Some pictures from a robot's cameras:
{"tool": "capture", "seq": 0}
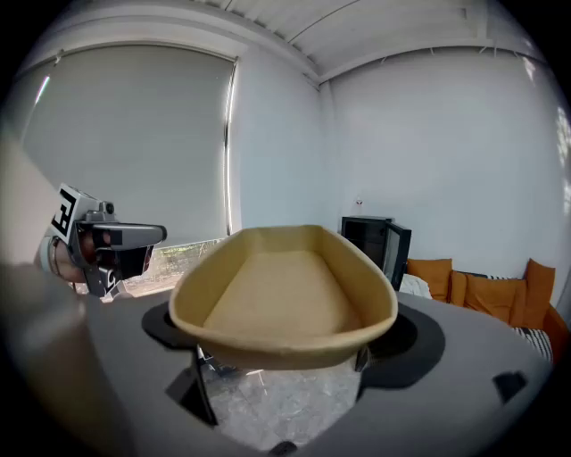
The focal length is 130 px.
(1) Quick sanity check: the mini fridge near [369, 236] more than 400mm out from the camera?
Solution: Yes
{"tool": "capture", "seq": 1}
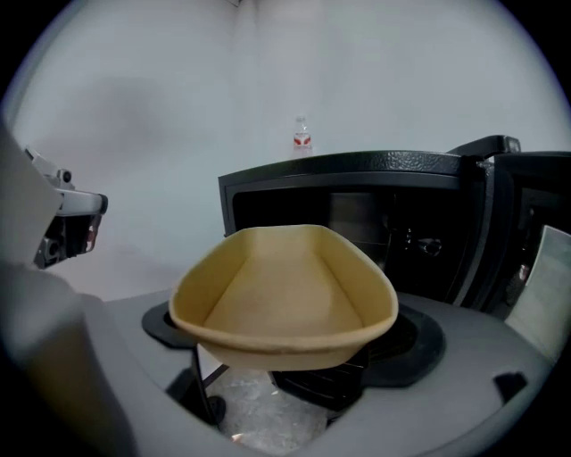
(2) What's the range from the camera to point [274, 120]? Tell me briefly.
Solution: 497mm from the camera.
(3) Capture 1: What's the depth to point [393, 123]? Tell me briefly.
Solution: 295mm.
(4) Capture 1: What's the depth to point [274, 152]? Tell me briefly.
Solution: Around 541mm.
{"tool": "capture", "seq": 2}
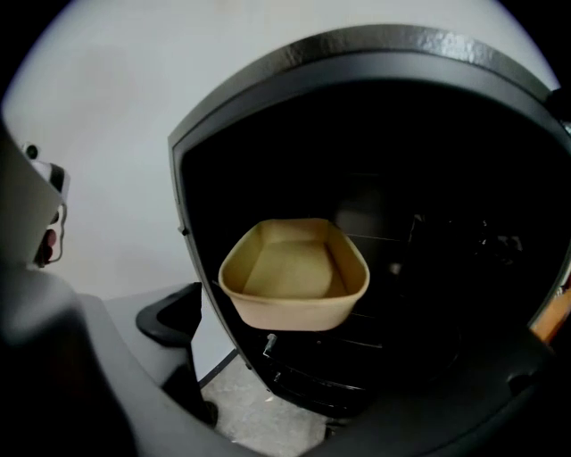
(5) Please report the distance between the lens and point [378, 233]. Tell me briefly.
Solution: Depth: 298mm.
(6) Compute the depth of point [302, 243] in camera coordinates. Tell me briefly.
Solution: It's roughly 208mm from the lens.
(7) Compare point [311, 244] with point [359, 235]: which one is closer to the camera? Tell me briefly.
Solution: Closer: point [311, 244]
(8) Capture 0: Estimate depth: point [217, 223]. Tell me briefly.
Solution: I'd say 923mm.
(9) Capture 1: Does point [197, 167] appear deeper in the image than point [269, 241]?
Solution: Yes
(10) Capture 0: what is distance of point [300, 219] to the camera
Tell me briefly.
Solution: 1214mm.
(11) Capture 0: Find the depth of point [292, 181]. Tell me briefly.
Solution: About 1107mm.
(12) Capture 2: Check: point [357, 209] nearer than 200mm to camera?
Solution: No
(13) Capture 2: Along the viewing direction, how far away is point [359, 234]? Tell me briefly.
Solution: The depth is 320mm.
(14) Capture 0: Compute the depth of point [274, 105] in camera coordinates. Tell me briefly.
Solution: Somewhere near 898mm.
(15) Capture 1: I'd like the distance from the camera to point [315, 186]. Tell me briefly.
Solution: Around 146mm.
